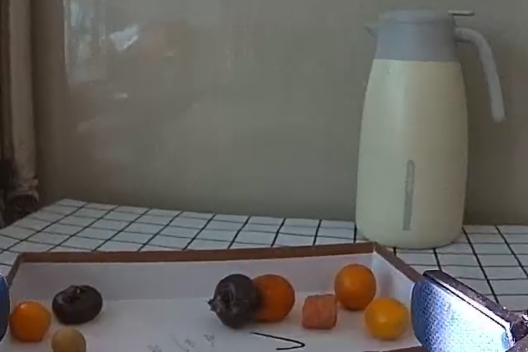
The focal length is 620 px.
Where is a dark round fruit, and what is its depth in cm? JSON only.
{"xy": [78, 303], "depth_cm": 47.7}
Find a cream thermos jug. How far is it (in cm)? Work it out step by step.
Location: (415, 106)
Edges: (422, 248), (441, 11)
Size in the image = √((441 - 422)² + (248 - 11)²) = 238 px
True size ≈ 26.9 cm
Distance from the camera = focal length × true size / size in the image = 620 × 26.9 / 238 = 70.1 cm
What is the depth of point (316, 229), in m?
0.759
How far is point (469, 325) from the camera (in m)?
0.109
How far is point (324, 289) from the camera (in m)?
0.552
